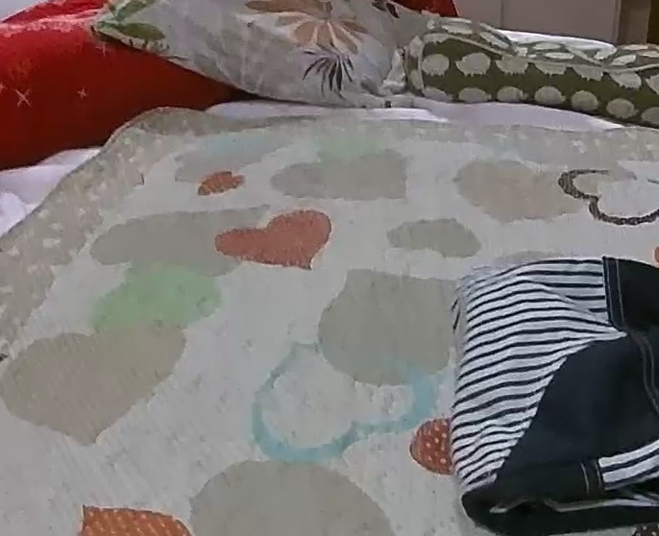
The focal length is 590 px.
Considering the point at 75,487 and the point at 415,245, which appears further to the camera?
the point at 415,245

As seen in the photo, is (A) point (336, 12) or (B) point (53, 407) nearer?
(B) point (53, 407)

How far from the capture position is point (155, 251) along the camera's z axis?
0.465m

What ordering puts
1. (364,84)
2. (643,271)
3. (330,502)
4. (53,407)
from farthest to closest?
(364,84)
(53,407)
(643,271)
(330,502)

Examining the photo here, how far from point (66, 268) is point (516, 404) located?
1.222ft

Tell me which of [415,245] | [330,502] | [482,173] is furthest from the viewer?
[482,173]

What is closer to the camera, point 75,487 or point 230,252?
point 75,487

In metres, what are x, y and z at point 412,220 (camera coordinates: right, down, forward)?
(0.066, -0.039, 0.475)

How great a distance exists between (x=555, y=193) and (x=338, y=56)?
0.389 meters

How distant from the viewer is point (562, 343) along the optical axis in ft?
0.855

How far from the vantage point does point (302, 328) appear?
360 mm

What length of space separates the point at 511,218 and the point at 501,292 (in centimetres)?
20.3

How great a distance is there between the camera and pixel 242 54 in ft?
2.476

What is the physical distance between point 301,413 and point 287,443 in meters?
0.021

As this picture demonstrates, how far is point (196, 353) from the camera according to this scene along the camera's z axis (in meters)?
0.348

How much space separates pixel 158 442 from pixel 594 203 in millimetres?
417

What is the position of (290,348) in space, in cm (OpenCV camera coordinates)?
(-2.3, 4.7, 34.6)

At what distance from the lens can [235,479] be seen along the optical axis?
263mm

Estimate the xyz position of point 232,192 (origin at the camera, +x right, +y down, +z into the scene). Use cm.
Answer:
(-8.9, -7.2, 54.6)

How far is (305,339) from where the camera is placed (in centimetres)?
35.1

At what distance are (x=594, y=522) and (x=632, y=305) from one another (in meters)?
0.113

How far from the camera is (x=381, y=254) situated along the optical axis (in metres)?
0.431

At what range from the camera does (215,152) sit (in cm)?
63.6
